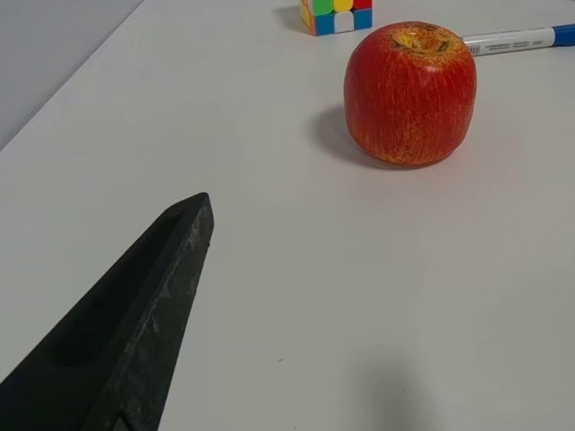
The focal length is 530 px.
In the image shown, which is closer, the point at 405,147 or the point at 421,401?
the point at 421,401

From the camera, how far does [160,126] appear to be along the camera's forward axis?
395mm

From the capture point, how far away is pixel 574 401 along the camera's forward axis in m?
0.205

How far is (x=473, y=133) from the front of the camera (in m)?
0.348

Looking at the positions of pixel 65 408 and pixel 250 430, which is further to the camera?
pixel 250 430

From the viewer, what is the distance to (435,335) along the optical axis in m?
0.237

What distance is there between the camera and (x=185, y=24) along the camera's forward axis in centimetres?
54.4

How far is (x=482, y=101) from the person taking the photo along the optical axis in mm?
376

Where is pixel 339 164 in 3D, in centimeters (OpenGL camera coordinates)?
(3.4, 3.2, -33.8)

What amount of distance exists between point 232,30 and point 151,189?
0.247 meters

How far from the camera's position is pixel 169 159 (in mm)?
363

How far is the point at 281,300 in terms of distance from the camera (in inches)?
10.34

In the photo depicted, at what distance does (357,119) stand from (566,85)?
0.191m

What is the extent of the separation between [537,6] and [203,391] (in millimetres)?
510

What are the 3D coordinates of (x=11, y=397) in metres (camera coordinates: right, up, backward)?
(-0.040, -0.026, -0.082)

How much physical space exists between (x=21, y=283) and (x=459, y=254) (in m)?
0.229

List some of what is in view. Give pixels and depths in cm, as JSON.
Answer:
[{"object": "apple", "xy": [409, 93], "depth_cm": 28.5}]

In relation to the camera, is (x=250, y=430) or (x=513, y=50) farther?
(x=513, y=50)
